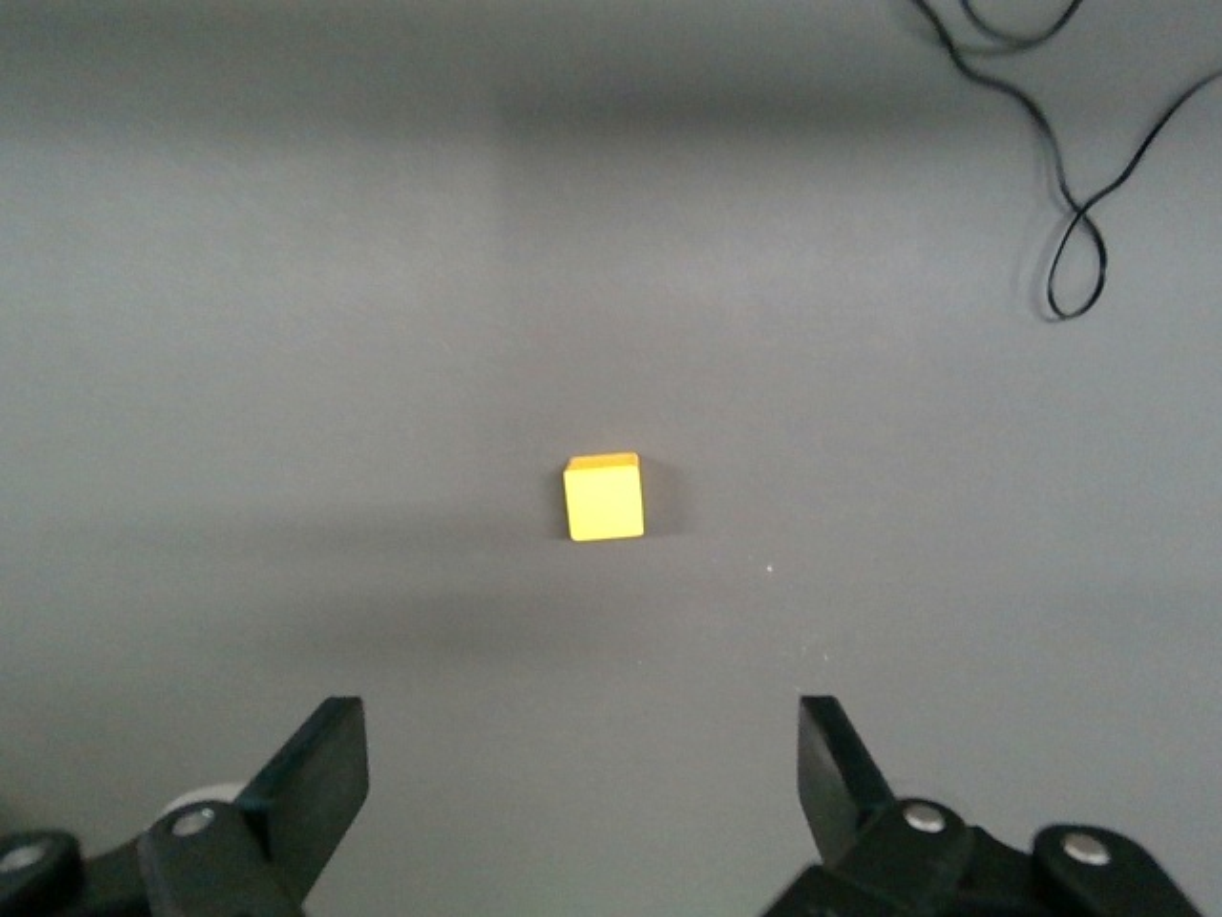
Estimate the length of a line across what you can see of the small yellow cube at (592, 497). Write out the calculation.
Physical size: about 5.1 cm
Endpoints: (565, 500), (640, 494)
Apparent size = sqrt((640 - 565)^2 + (500 - 494)^2) = 75 px
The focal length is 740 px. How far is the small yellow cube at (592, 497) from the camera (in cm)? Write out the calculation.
Depth = focal length * physical size / apparent size = 740 * 5.1 / 75 = 50.3 cm
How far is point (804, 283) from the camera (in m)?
0.53
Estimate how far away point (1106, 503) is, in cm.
55.4
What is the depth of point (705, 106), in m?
0.50
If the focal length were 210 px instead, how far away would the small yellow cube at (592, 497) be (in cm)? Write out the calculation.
Depth = focal length * physical size / apparent size = 210 * 5.1 / 75 = 14.3 cm
